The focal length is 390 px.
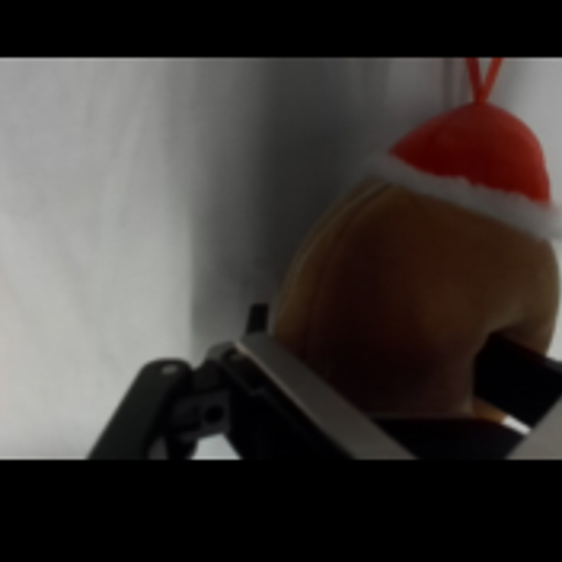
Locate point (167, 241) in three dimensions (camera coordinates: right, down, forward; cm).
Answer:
(-4.7, -1.7, 16.0)

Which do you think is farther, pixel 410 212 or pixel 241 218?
pixel 241 218

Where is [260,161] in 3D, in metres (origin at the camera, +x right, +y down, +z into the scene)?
(-0.008, -0.048, 0.153)

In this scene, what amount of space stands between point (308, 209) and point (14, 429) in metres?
0.168

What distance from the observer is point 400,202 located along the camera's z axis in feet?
0.392

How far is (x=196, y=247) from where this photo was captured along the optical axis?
162 millimetres

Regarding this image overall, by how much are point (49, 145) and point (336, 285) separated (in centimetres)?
12.3

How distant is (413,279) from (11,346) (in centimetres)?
16.9

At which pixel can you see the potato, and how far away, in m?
(407, 276), 0.117 m

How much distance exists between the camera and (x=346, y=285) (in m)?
0.119

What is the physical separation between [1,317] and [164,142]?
0.103 m

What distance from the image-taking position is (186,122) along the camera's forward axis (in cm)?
14.8

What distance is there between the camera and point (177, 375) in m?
0.102

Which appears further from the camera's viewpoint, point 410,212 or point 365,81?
point 365,81

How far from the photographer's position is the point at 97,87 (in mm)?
143

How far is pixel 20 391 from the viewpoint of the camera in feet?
0.581

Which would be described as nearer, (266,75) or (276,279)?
(266,75)

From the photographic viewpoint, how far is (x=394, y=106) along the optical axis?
149 millimetres
